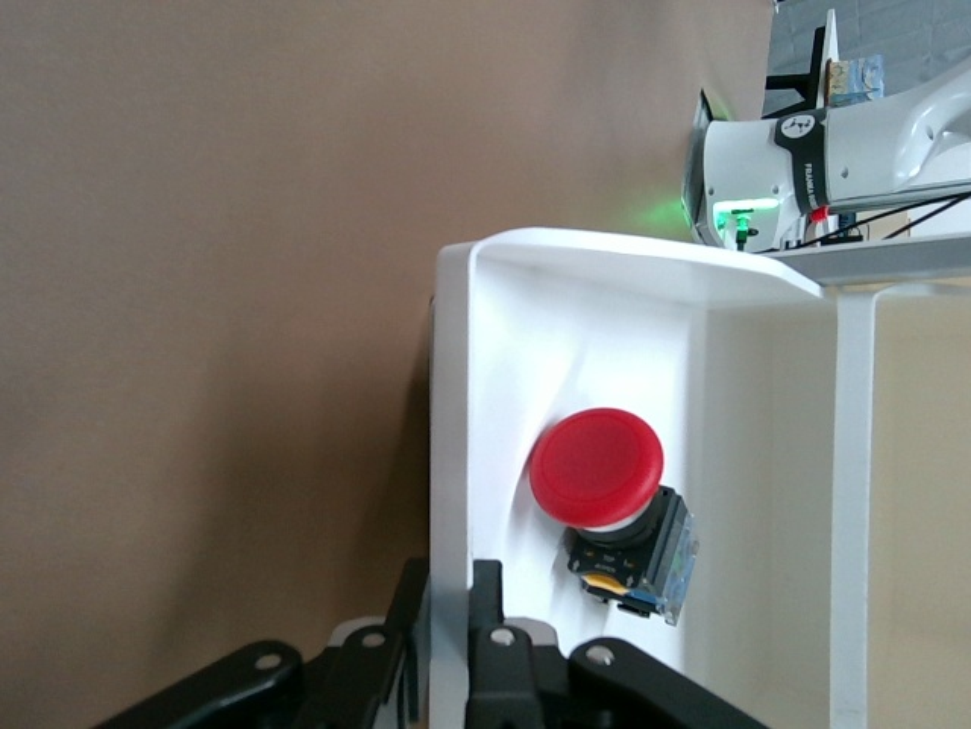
Prompt: Judging by the image, how wide do you think the red-capped button at column 598, row 462 is, in inches? A rough figure will do. Answer in a sentence.
Response: My estimate is 2 inches.

